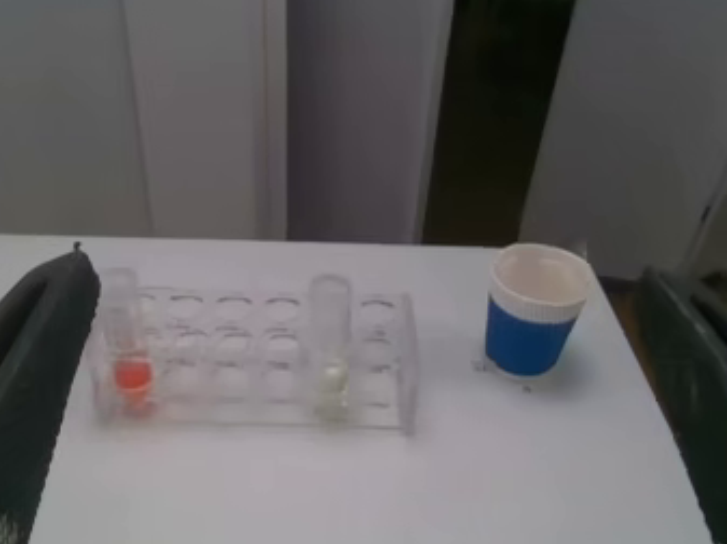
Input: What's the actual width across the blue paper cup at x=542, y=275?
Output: 6.3 centimetres
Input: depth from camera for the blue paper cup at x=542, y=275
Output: 54.0 centimetres
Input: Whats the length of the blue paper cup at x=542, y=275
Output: 10.2 centimetres
